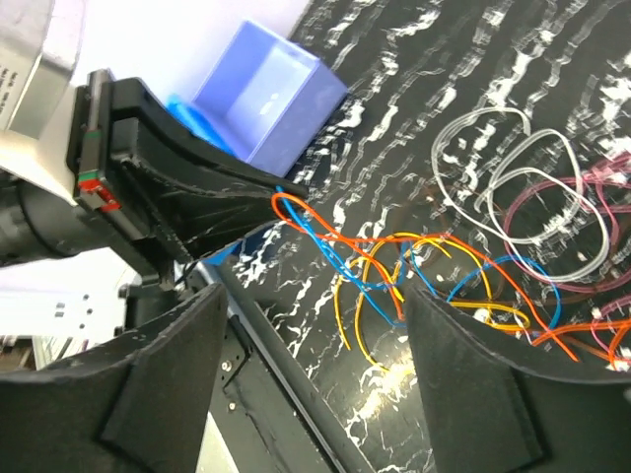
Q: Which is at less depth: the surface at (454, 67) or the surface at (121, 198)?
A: The surface at (121, 198).
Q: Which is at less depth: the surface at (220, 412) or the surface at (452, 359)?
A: The surface at (452, 359).
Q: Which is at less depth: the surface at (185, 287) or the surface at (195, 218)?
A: The surface at (195, 218).
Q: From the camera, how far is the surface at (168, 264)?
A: 223 mm.
